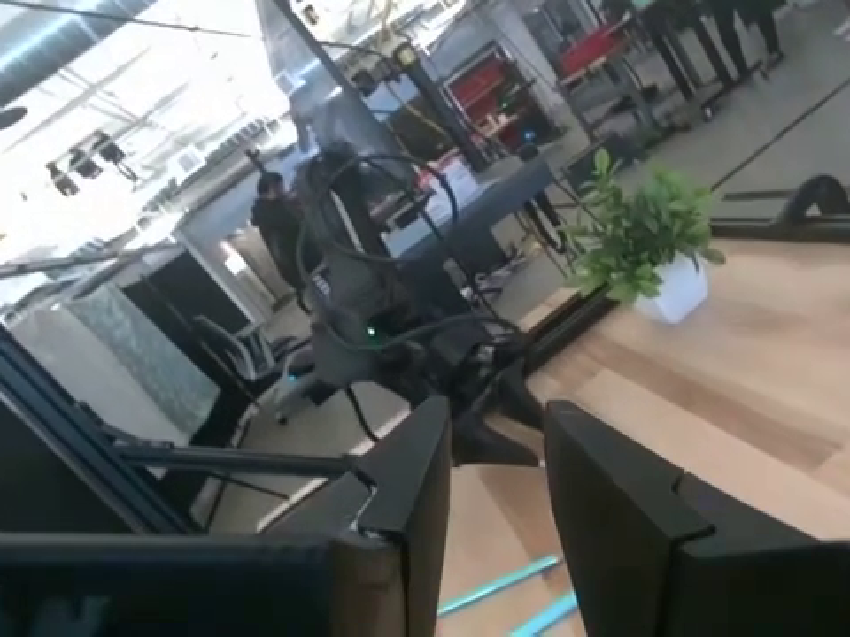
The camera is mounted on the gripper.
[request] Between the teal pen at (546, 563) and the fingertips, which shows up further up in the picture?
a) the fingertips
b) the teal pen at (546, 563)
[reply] a)
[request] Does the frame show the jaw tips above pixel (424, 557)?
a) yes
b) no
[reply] a)
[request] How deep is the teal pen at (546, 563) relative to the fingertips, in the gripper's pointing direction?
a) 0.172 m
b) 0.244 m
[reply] b)
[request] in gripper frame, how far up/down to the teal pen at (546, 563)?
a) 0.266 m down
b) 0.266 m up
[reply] a)
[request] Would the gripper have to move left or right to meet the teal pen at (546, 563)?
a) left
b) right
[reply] b)
